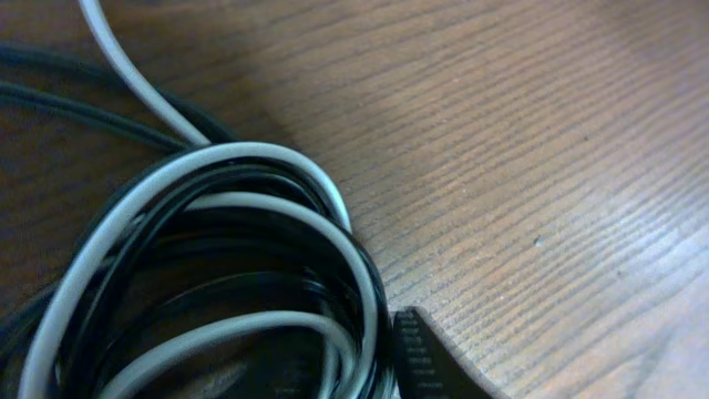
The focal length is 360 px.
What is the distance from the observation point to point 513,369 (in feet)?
0.42

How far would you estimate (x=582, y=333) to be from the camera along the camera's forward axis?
5.53 inches

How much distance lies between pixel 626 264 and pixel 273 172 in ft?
0.49

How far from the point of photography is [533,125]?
131 mm

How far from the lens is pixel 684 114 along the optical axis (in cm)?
15.9

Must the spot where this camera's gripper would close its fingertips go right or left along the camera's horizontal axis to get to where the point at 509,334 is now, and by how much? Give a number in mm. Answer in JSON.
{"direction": "right", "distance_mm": 56}

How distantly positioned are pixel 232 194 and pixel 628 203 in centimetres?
15.6

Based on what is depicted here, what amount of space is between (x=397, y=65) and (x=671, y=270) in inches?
6.04

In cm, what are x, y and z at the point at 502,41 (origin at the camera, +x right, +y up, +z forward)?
(5.1, 5.6, 12.6)

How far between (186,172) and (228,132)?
0.02 meters

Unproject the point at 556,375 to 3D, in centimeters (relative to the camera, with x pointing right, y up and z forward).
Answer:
(7.6, -6.7, 13.6)

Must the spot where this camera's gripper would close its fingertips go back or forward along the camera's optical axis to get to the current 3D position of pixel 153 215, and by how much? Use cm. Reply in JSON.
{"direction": "back", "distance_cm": 1.8}

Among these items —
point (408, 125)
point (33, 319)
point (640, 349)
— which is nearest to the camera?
point (33, 319)

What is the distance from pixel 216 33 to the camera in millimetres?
95

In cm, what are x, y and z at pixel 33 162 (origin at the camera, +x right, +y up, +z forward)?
(-7.5, 0.9, 8.3)

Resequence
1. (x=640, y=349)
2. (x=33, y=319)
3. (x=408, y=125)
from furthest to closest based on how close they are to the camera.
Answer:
(x=640, y=349) → (x=408, y=125) → (x=33, y=319)

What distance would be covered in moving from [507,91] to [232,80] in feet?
0.30

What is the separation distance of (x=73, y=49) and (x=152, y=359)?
0.07 metres

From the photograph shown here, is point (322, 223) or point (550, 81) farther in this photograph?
point (550, 81)

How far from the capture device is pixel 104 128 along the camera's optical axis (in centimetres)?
8.7

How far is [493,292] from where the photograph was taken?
0.13m

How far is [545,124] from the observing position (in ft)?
0.43

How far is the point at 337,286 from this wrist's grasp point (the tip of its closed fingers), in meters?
0.01

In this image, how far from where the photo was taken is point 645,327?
0.15 m

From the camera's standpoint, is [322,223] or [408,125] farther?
[408,125]

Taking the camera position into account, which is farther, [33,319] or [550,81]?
[550,81]

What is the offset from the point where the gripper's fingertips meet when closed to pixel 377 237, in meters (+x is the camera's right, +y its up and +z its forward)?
(0.007, 0.022, 0.016)
